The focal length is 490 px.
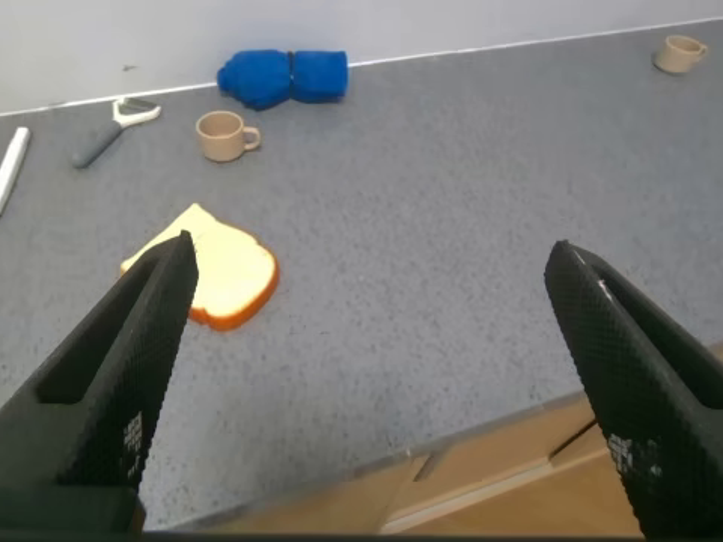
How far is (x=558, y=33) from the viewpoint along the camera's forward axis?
2.774 feet

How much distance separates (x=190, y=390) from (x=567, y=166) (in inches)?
20.61

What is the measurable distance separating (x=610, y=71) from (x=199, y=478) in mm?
823

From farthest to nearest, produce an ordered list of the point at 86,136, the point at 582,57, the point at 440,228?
the point at 582,57 > the point at 86,136 > the point at 440,228

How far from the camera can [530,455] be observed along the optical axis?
0.574 meters

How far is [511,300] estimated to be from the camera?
0.499m

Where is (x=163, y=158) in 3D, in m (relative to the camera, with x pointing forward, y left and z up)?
(0.582, 0.241, 0.136)

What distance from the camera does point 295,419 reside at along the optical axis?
1.321 ft

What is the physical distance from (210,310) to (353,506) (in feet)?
0.731

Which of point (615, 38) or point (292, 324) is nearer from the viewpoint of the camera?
point (292, 324)

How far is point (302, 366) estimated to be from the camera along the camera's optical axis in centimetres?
43.2

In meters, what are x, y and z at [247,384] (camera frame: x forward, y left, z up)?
(0.417, 0.099, -0.098)

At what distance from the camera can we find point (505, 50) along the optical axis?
811mm

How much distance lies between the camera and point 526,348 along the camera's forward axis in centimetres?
46.5

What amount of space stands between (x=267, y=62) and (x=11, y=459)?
64.5 cm

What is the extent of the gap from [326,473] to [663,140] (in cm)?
63.5

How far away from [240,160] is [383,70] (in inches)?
11.43

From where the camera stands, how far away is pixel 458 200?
1.907 feet

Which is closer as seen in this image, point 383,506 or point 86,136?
point 383,506

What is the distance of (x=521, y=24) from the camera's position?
0.803 m

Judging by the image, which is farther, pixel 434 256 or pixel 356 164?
pixel 356 164

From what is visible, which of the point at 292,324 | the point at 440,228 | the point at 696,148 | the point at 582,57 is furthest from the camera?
the point at 582,57

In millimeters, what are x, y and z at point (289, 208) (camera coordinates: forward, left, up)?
(549, 81, 70)
